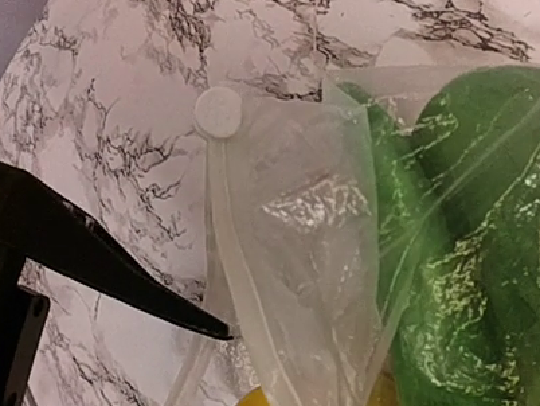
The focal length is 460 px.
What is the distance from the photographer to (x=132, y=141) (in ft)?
1.05

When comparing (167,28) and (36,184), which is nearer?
(36,184)

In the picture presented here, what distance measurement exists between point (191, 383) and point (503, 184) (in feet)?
0.61

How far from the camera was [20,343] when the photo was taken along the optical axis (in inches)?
5.88

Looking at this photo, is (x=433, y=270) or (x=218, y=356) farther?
(x=218, y=356)

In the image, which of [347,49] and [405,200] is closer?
[405,200]

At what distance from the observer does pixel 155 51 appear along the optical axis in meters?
0.34

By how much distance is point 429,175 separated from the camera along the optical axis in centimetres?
18.2

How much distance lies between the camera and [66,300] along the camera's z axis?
12.59 inches

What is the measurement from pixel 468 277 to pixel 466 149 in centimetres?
5.6

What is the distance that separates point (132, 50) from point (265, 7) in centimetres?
13.1

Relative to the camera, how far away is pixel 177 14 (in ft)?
1.10

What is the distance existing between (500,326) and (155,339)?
192 millimetres

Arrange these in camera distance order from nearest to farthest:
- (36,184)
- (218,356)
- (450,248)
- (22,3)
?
(36,184) < (450,248) < (218,356) < (22,3)

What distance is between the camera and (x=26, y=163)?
0.42 meters

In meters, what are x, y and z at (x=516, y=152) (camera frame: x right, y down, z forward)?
(0.099, -0.022, 0.169)

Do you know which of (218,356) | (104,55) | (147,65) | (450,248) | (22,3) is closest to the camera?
(450,248)

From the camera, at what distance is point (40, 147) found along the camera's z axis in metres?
0.40

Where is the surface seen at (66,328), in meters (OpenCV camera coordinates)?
(-0.153, 0.089, 0.313)

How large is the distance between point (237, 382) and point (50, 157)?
27.8 cm

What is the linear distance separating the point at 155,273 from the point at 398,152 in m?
0.16

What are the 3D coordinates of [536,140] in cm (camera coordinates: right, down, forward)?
(10.8, -2.8, 16.6)

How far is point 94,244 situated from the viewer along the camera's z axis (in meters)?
0.12
